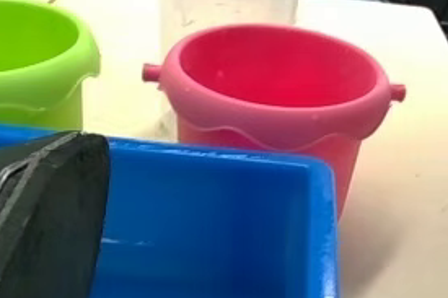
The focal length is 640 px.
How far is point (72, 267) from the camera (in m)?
0.08
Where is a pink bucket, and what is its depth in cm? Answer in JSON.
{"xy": [254, 87], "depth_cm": 35.8}
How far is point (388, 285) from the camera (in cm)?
32.7
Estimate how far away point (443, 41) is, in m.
0.61
